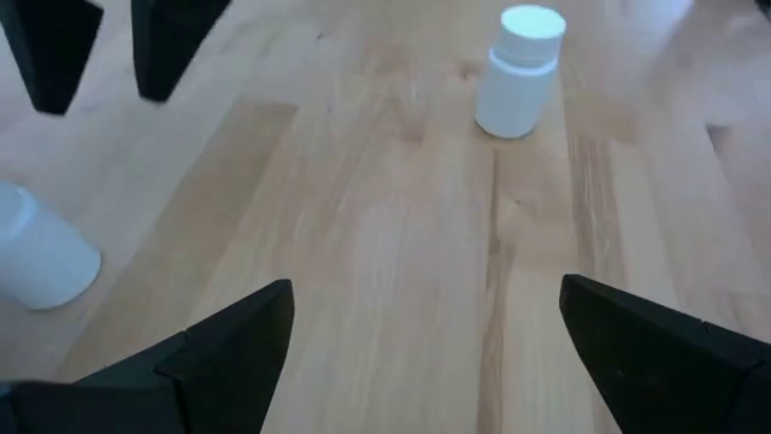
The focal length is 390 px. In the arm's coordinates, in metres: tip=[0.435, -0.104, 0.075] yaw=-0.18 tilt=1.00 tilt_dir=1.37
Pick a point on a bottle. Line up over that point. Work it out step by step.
Bottle: pixel (523, 62)
Where the gripper would land: (404, 373)
Offset right in the image ≈ 0.065 m
Offset up in the image ≈ 0.150 m
Image right, in the arm's axes = (cos(yaw), sin(yaw)) = (cos(-0.18), sin(-0.18)) = (0.984, -0.179)
Image up, in the arm's axes = (-sin(yaw), cos(yaw)) = (0.179, 0.984)
Move = offset right × image right + offset up × image up = 0.065 × (0.984, -0.179) + 0.150 × (0.179, 0.984) = (0.091, 0.136) m
Goal = tip + move = (0.435, -0.104) + (0.091, 0.136) = (0.526, 0.032) m
Length of the move = √(0.091² + 0.136²) = 0.164 m
Lined up before moving (within 0.02 m)? 0.164 ≥ 0.02, so no
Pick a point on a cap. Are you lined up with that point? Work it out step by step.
Cap: pixel (534, 24)
Where the gripper would land: (404, 373)
Offset right in the image ≈ 0.068 m
Offset up in the image ≈ 0.162 m
Image right, in the arm's axes = (cos(yaw), sin(yaw)) = (cos(-0.18), sin(-0.18)) = (0.984, -0.179)
Image up, in the arm's axes = (-sin(yaw), cos(yaw)) = (0.179, 0.984)
Move = offset right × image right + offset up × image up = 0.068 × (0.984, -0.179) + 0.162 × (0.179, 0.984) = (0.096, 0.147) m
Goal = tip + move = (0.435, -0.104) + (0.096, 0.147) = (0.531, 0.043) m
Length of the move = √(0.096² + 0.147²) = 0.176 m
Lined up (within 0.02 m)? 0.176 ≥ 0.02, so no
